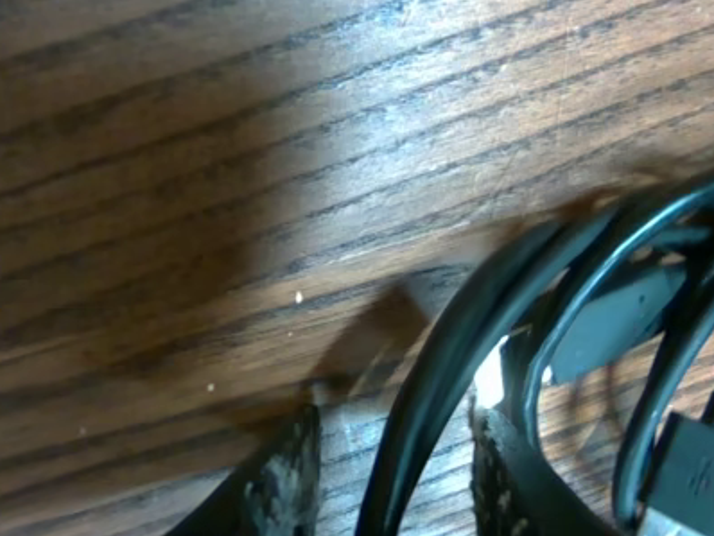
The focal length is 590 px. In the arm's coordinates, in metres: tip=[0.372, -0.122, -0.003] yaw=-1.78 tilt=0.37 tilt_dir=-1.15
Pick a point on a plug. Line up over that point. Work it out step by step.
Plug: at (704, 461)
Spot straight below the gripper: (398, 437)
Error right in the image ~ 0.051 m
Error up in the image ~ -0.006 m
Image right, in the arm's axes = (cos(yaw), sin(yaw)) = (cos(-1.78), sin(-1.78)) = (-0.208, -0.978)
Image up, in the arm's axes = (-sin(yaw), cos(yaw)) = (0.978, -0.208)
Move = error right * image right + error up * image up = 0.051 * (-0.208, -0.978) + (-0.006) * (0.978, -0.208) = (-0.016, -0.049) m
Goal = tip + move = (0.372, -0.122) + (-0.016, -0.049) = (0.356, -0.171) m
Length of the move = sqrt((-0.016)**2 + (-0.049)**2) = 0.052 m
Lined up already (within 0.02 m)? 0.052 >= 0.02, so no
